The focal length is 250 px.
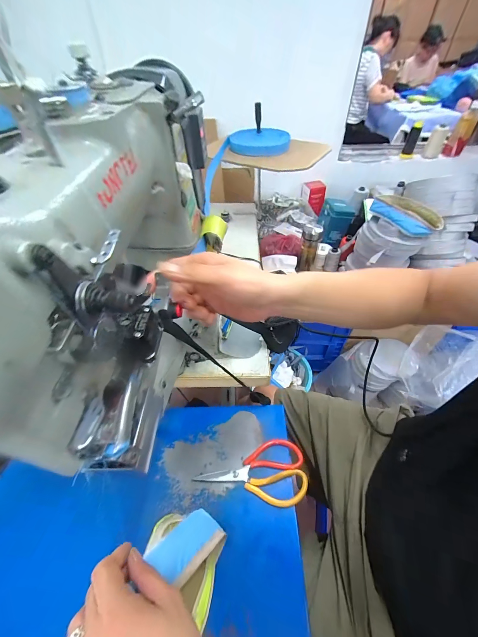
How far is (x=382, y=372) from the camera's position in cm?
100.0

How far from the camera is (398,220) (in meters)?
0.784

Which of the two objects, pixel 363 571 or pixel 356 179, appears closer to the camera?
pixel 363 571

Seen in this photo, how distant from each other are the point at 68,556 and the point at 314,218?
1.319 meters

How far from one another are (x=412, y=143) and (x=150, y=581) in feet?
5.623

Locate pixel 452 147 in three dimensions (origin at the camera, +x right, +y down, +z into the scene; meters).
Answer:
(1.008, -0.800, 1.208)

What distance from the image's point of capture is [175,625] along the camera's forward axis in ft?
0.685

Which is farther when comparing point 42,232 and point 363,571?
point 363,571

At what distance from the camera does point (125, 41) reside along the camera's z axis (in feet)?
2.609

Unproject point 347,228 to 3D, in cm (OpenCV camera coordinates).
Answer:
(46.4, -38.1, 109.5)

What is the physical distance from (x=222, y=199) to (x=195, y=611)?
1.333 meters

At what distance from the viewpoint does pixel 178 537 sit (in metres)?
0.320

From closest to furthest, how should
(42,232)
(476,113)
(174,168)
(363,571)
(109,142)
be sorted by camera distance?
(42,232) → (109,142) → (174,168) → (363,571) → (476,113)

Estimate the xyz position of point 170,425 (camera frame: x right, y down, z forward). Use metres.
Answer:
(-0.139, 0.217, 0.510)

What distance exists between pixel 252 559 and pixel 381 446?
292 millimetres

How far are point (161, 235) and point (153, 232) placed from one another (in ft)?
0.036

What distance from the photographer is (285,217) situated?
1238 millimetres

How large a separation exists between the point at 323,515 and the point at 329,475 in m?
0.099

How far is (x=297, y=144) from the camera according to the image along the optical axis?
786 mm

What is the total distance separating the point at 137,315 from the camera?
0.804 ft

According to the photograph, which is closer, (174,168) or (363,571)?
(174,168)

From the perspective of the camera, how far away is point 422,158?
1248 mm

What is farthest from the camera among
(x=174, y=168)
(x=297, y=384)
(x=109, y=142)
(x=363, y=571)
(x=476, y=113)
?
(x=476, y=113)
